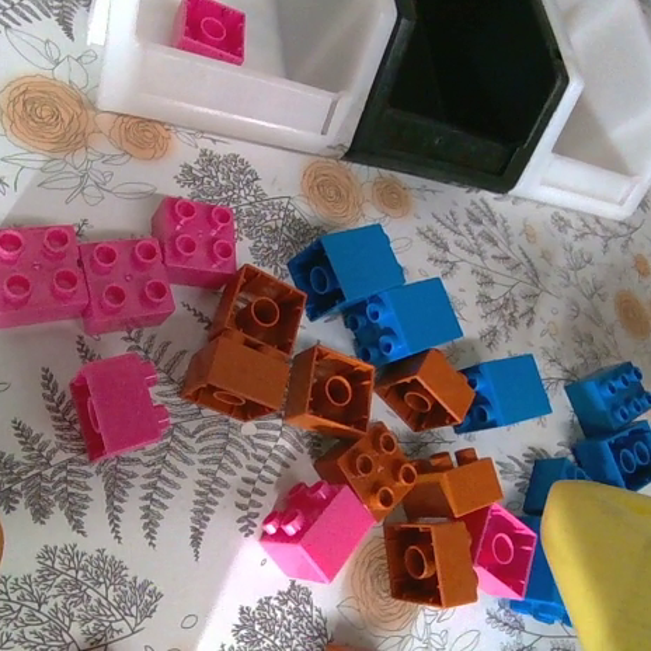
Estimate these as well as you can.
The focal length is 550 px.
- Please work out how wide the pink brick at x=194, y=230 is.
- The width of the pink brick at x=194, y=230 is 3.0cm.
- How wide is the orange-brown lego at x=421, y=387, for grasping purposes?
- To grasp the orange-brown lego at x=421, y=387, the gripper must open about 3.8cm.
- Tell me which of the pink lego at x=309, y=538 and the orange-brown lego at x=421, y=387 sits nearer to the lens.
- Of the pink lego at x=309, y=538 and the orange-brown lego at x=421, y=387, the lower depth value goes to the pink lego.
